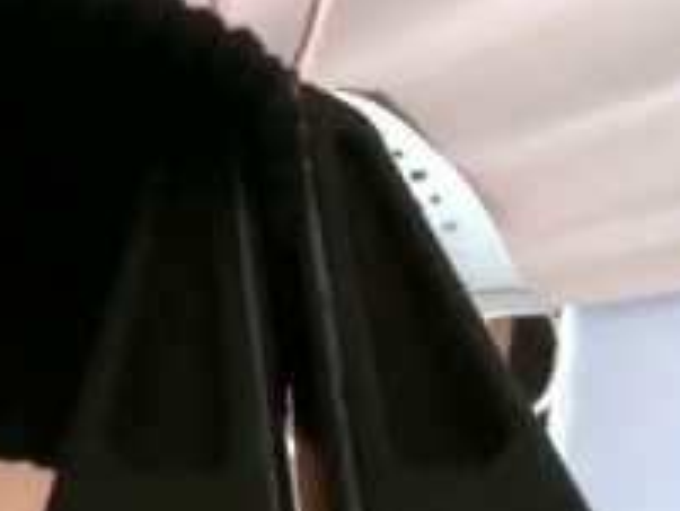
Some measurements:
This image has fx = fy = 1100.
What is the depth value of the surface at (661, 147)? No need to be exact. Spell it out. one hundred ten centimetres
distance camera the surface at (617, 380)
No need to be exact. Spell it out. one hundred thirty-two centimetres
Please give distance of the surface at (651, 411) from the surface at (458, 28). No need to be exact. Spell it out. fifty-three centimetres
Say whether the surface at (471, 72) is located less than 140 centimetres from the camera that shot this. yes
